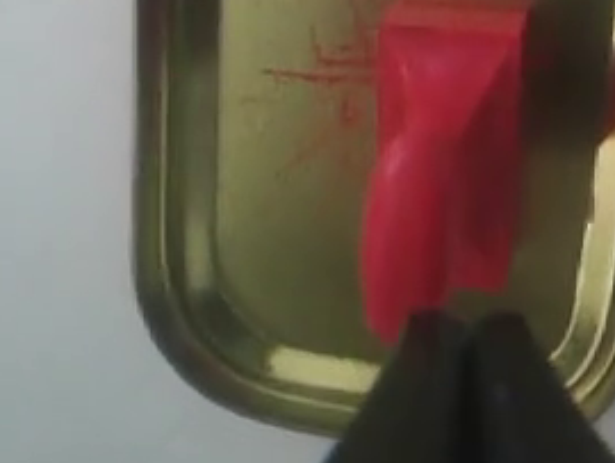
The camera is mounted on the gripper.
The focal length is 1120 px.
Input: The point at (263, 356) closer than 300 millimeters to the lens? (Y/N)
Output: Y
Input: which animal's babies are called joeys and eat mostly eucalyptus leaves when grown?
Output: that's the koala.
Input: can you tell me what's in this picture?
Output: a shiny red object is resting on a gold metal tray with red markings, with dark gripper fingers at the bottom edge.
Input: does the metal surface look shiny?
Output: yes, it does
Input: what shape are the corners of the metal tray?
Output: rounded
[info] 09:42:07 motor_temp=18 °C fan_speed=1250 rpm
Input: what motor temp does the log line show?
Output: the motor temp is 18 °c.
